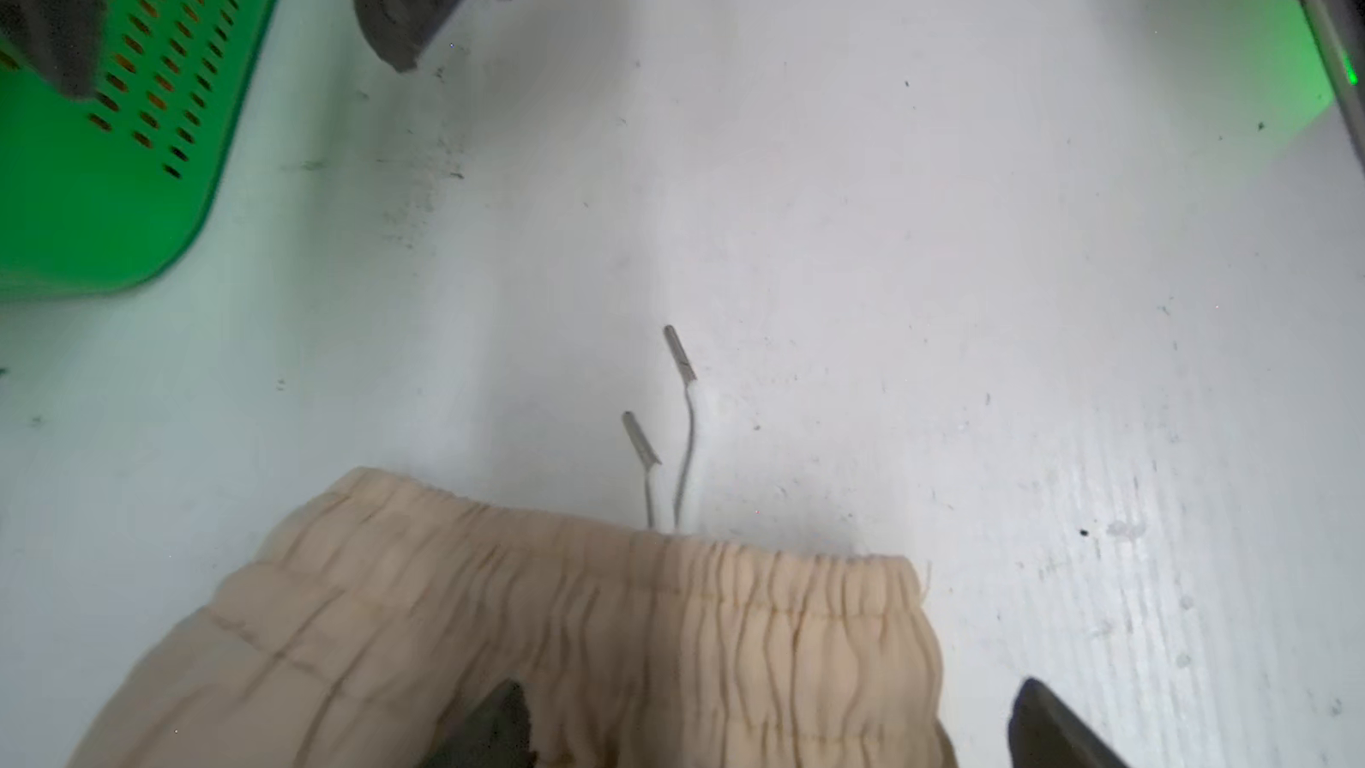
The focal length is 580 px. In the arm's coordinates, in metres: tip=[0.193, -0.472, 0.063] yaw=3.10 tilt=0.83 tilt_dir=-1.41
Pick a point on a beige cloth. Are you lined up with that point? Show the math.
Beige cloth: at (729, 675)
Spot straight below the gripper: (789, 682)
Gap right in the picture ~ -0.013 m
Gap up in the picture ~ 0.001 m
Picture right, in the arm's axes = (cos(yaw), sin(yaw)) = (cos(3.10), sin(3.10)) = (-0.999, 0.042)
Picture up, in the arm's axes = (-sin(yaw), cos(yaw)) = (-0.042, -0.999)
Move = gap right * picture right + gap up * picture up = -0.013 * (-0.999, 0.042) + 0.001 * (-0.042, -0.999) = (0.013, -0.002) m
Target = tip + move = (0.193, -0.472) + (0.013, -0.002) = (0.206, -0.474) m
Distance to move = sqrt(0.013**2 + (-0.002)**2) = 0.013 m
Lined up (within 0.02 m)? 0.013 < 0.02, so yes
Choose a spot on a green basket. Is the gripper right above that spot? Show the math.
Green basket: at (77, 185)
Spot straight below the gripper: (789, 682)
Gap right in the picture ~ -0.219 m
Gap up in the picture ~ 0.131 m
Picture right, in the arm's axes = (cos(yaw), sin(yaw)) = (cos(3.10), sin(3.10)) = (-0.999, 0.042)
Picture up, in the arm's axes = (-sin(yaw), cos(yaw)) = (-0.042, -0.999)
Move = gap right * picture right + gap up * picture up = -0.219 * (-0.999, 0.042) + 0.131 * (-0.042, -0.999) = (0.213, -0.140) m
Target = tip + move = (0.193, -0.472) + (0.213, -0.140) = (0.406, -0.612) m
Distance to move = sqrt(0.213**2 + (-0.140)**2) = 0.255 m
Lined up (within 0.02 m)? 0.255 >= 0.02, so no
